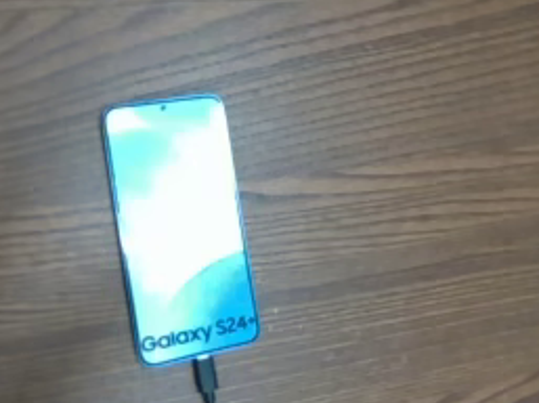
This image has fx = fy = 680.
Based on the photo, the length of the phone at column 168, row 143 is estimated at 158mm.
The span of the phone at column 168, row 143 from edge to edge is 76mm.
Along the camera's viewing axis, the phone at column 168, row 143 is 424mm out.
